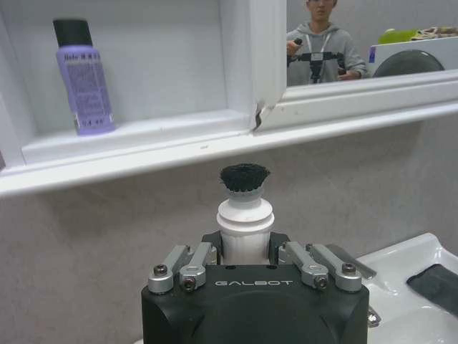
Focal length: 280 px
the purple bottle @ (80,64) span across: 4.1 centimetres.
